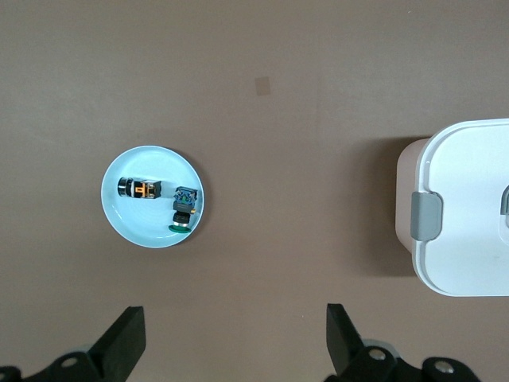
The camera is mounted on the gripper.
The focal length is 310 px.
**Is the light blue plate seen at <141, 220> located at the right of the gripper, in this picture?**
no

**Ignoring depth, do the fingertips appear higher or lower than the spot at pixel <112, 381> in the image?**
higher

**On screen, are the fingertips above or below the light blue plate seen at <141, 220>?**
below

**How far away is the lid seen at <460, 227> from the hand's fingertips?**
14.2 in

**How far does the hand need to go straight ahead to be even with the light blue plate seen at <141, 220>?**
15.8 in

